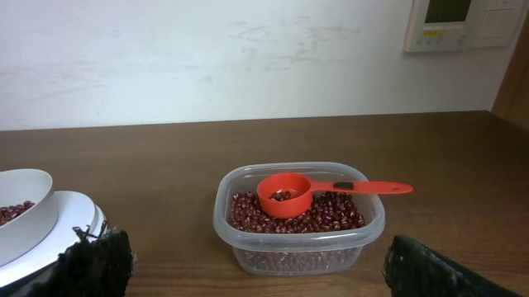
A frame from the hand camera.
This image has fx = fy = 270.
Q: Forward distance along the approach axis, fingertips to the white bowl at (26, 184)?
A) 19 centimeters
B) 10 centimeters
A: A)
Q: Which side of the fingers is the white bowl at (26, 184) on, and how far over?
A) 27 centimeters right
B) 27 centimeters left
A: B)
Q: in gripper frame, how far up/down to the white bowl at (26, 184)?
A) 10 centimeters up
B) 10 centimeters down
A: B)
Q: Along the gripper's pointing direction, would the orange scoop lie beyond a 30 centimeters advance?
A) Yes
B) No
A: B)
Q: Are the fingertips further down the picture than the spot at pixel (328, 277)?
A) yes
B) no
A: B)
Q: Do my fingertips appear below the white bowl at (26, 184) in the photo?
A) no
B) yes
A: B)
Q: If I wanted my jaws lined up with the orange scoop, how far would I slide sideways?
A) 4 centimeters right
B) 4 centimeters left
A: A)
